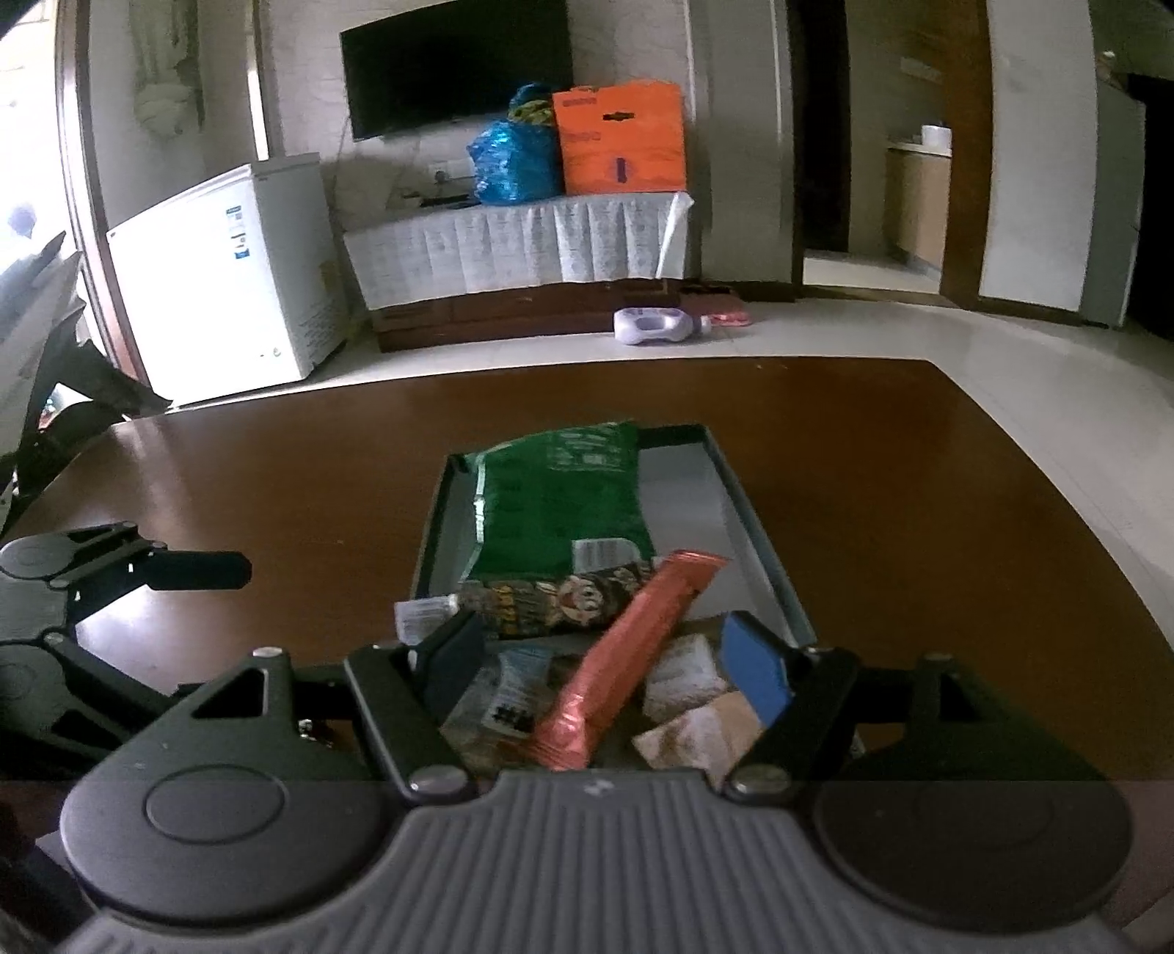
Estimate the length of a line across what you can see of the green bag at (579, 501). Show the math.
Actual size: about 8.2 cm
Edges: (476, 514), (637, 494)
Size in the image = sqrt((637 - 476)^2 + (514 - 494)^2) = 162 px
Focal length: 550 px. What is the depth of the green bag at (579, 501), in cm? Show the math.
Distance = focal length * actual size / size in the image = 550 * 8.2 / 162 = 27.8 cm
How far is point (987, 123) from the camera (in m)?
1.93
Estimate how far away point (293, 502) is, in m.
0.44
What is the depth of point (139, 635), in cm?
30.7
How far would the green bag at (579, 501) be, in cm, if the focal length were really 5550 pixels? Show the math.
Distance = focal length * actual size / size in the image = 5550 * 8.2 / 162 = 280.9 cm
